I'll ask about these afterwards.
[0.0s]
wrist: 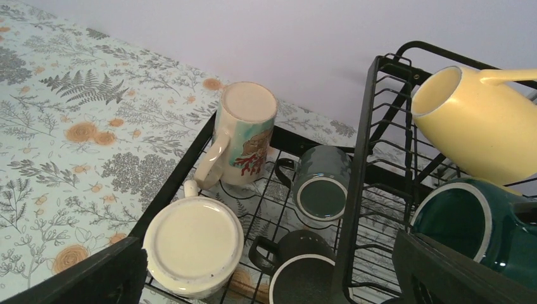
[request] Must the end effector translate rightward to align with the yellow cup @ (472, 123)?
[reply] Yes.
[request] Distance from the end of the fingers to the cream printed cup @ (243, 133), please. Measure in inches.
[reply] 10.0 inches.
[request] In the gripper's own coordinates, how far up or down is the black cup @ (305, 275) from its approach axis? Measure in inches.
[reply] 6.0 inches down.
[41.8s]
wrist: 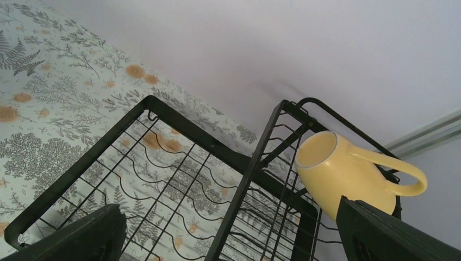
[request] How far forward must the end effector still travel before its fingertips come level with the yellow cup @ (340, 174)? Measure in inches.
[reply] 5.0 inches.
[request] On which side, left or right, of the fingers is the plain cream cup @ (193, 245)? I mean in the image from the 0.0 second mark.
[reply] Left.
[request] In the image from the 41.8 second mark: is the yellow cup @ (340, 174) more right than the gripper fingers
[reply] Yes.
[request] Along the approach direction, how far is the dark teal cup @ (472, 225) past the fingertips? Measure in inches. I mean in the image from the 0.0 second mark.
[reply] 2.4 inches.
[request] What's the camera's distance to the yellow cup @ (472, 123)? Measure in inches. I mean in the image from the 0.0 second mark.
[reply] 9.1 inches.
